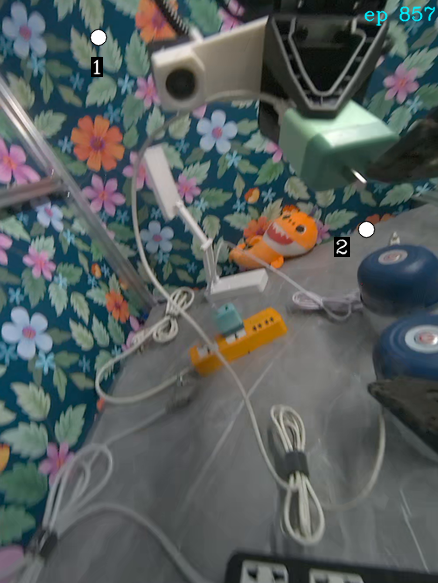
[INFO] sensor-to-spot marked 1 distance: 23 inches.
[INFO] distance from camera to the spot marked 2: 27 inches.
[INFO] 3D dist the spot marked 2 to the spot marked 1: 28 inches.
